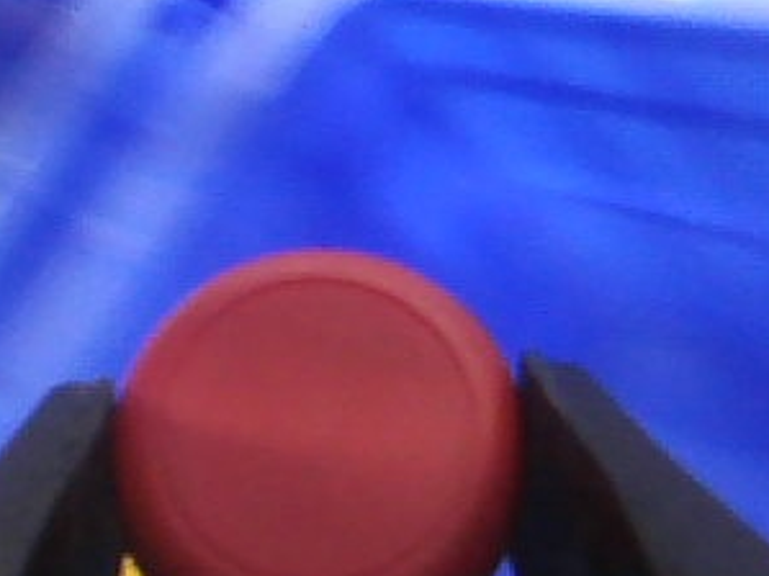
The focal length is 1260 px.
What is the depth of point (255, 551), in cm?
10.2
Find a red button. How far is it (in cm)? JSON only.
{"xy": [320, 410], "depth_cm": 10.6}
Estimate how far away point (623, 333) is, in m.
0.334
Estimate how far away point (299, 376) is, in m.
0.107
